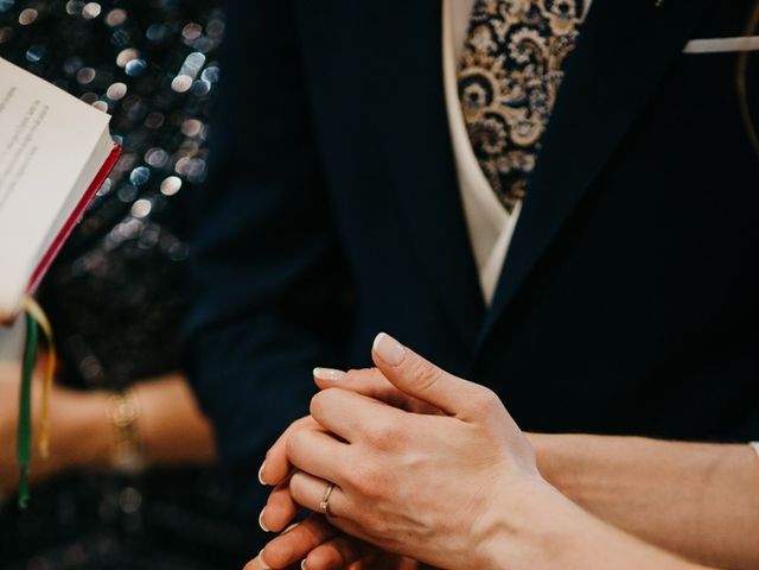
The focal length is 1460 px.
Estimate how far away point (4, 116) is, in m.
0.953
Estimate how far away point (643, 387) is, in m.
1.213
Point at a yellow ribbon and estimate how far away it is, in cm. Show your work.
Location: (49, 373)
Edges: (32, 298), (48, 456)
Apparent size = sqrt((48 - 32)^2 + (456 - 298)^2) = 159 px
Real size ≈ 11.5 cm
Distance from the camera = focal length * real size / apparent size = 1460 * 11.5 / 159 = 105.6 cm
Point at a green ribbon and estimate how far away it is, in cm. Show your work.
Location: (26, 409)
Edges: (21, 508), (29, 314)
Apparent size = sqrt((29 - 21)^2 + (508 - 314)^2) = 194 px
Real size ≈ 14.0 cm
Distance from the camera = focal length * real size / apparent size = 1460 * 14.0 / 194 = 105.4 cm
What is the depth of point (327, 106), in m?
1.261
